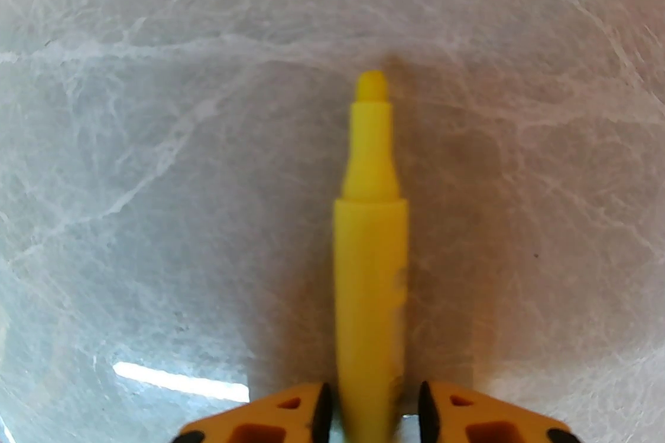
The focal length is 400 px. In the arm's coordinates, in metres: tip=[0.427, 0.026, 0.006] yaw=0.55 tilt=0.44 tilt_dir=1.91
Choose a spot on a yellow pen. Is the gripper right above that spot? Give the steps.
Yellow pen: pixel (369, 211)
Where the gripper would land: (372, 384)
Offset right in the image ≈ -0.001 m
Offset up in the image ≈ 0.045 m
Image right, in the arm's axes = (cos(yaw), sin(yaw)) = (cos(0.55), sin(0.55)) = (0.853, 0.523)
Image up, in the arm's axes = (-sin(yaw), cos(yaw)) = (-0.523, 0.853)
Move = offset right × image right + offset up × image up = -0.001 × (0.853, 0.523) + 0.045 × (-0.523, 0.853) = (-0.024, 0.038) m
Target = tip + move = (0.427, 0.026) + (-0.024, 0.038) = (0.403, 0.064) m
Distance to move = √((-0.024)² + 0.038²) = 0.045 m
Lined up (within 0.02 m)? 0.045 ≥ 0.02, so no
